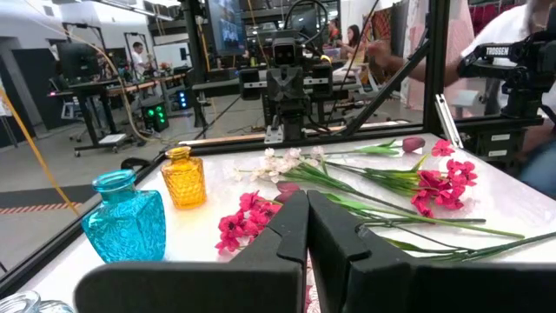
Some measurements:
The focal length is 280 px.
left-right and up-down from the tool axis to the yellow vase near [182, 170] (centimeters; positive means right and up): -18.3, -13.3
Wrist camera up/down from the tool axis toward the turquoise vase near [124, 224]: down
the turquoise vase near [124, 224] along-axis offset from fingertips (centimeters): 17.5
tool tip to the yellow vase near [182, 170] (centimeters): 42.6
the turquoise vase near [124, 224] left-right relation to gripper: left
